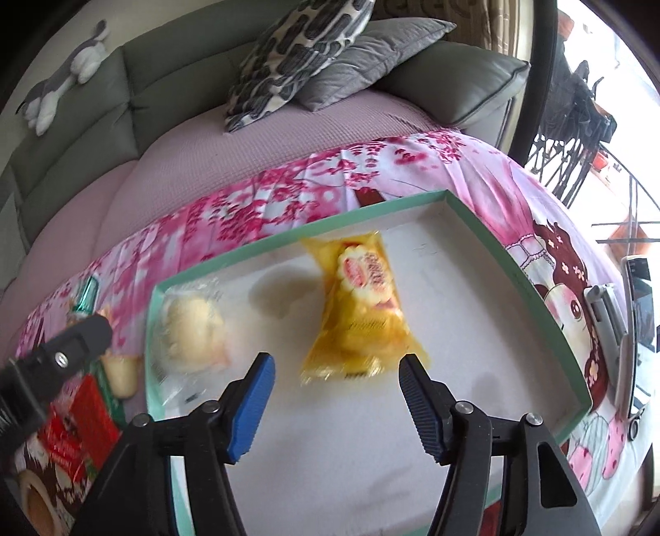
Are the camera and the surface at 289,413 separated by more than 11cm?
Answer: Yes.
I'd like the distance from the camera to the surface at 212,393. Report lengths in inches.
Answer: About 6.4in.
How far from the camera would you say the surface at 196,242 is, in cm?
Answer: About 24.9cm.
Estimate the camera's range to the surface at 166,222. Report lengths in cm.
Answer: About 28.5cm.
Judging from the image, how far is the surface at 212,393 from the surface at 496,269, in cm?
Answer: About 24.8cm.
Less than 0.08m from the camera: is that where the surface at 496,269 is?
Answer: No.
